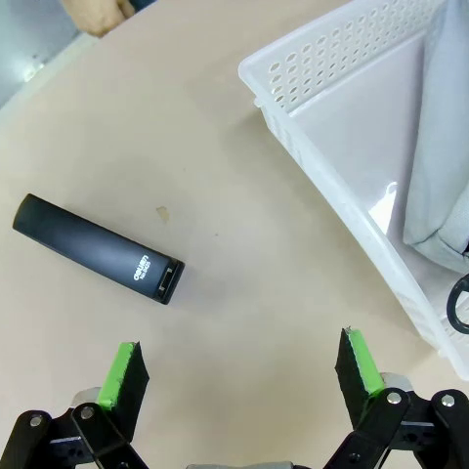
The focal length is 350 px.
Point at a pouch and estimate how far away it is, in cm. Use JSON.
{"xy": [456, 147], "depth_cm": 19.0}
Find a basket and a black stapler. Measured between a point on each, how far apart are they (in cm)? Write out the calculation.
Basket: pixel (339, 137), depth: about 24.9 cm
Black stapler: pixel (97, 249), depth: about 21.9 cm
Offset in the image plane: about 19.0 cm
Depth offset = 24.9 - 21.9 = 3.0 cm
Total distance = sqrt(offset in the image plane^2 + depth offset^2) = sqrt(19.0^2 + 3.0^2) = 19.2 cm
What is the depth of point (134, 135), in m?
0.281
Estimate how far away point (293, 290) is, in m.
0.241
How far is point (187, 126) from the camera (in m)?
0.272
